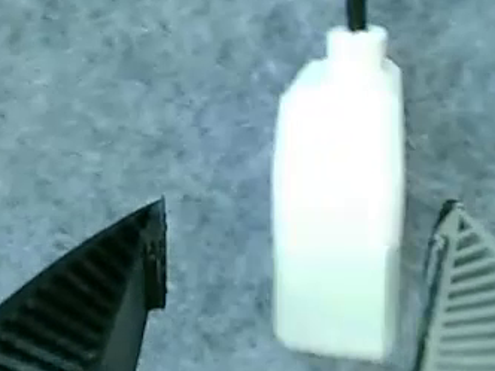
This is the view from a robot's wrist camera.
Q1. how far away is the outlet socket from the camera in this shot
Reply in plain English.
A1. The depth of the outlet socket is 11.8 centimetres.

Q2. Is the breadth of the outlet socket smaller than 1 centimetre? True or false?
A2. False

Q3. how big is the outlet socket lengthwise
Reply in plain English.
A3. The longest visible dimension of the outlet socket is 6.1 centimetres.

